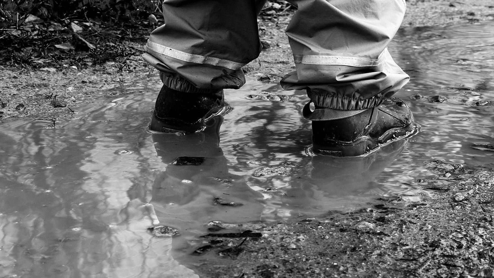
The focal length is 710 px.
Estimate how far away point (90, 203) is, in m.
0.885
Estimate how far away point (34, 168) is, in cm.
97.5
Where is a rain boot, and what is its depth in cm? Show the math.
Pixel: (361, 129)
Endpoints: (312, 141), (412, 117)
Size in the image = sqrt((412 - 312)**2 + (141 - 117)**2) = 103 px
Actual size ~ 15.1 cm
Distance = focal length * actual size / size in the image = 710 * 15.1 / 103 = 104.1 cm
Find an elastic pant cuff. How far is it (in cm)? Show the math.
Pixel: (344, 102)
Endpoints: (309, 97), (380, 103)
Size in the image = sqrt((380 - 309)**2 + (103 - 97)**2) = 71 px
Actual size ~ 10.2 cm
Distance = focal length * actual size / size in the image = 710 * 10.2 / 71 = 102.0 cm
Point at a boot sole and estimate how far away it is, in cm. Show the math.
Pixel: (363, 143)
Endpoints: (309, 154), (418, 130)
Size in the image = sqrt((418 - 309)**2 + (154 - 130)**2) = 112 px
Actual size ~ 16.4 cm
Distance = focal length * actual size / size in the image = 710 * 16.4 / 112 = 104.0 cm
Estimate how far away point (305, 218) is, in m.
0.862
